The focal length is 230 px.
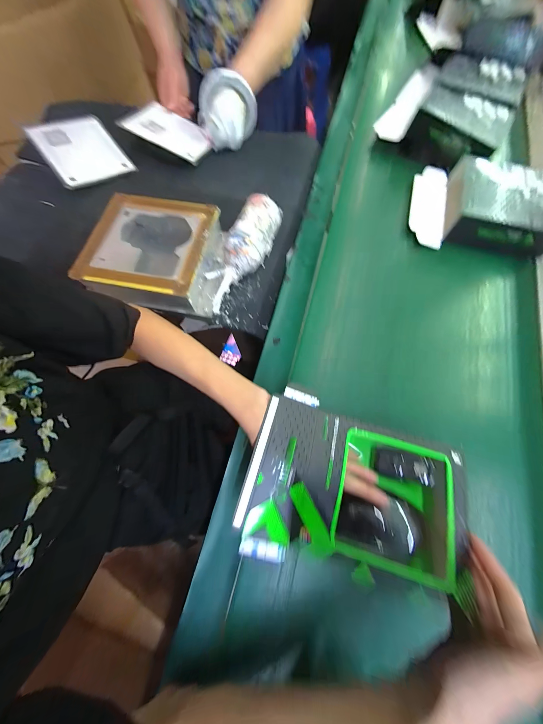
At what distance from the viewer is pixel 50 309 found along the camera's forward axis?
0.241 meters

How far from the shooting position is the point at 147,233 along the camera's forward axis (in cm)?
48.7

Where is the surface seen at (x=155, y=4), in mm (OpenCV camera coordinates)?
(-266, -817, 532)

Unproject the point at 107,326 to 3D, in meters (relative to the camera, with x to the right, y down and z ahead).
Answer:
(-0.193, -0.042, 0.273)

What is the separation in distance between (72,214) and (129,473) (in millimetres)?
570

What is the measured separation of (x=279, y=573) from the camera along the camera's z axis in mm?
313

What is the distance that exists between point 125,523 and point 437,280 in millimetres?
678

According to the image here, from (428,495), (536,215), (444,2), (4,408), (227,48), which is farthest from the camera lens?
(444,2)

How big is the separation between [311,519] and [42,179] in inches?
33.66

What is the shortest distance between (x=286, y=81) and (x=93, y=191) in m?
0.627

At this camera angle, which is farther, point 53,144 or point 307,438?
point 53,144

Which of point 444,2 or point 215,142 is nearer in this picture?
point 215,142

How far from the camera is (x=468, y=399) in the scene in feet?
1.273

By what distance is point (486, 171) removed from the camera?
1.483 feet

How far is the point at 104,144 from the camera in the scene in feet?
1.673

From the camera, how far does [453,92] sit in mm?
501

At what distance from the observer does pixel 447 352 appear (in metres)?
0.406

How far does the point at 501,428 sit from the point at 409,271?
12.38 inches

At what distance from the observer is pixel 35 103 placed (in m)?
0.578

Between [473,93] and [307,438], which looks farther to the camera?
[473,93]

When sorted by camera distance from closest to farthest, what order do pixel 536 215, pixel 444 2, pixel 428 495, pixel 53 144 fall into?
pixel 428 495
pixel 536 215
pixel 53 144
pixel 444 2

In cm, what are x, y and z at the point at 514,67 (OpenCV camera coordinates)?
(55.2, -67.0, 52.8)

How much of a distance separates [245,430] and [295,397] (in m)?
0.077
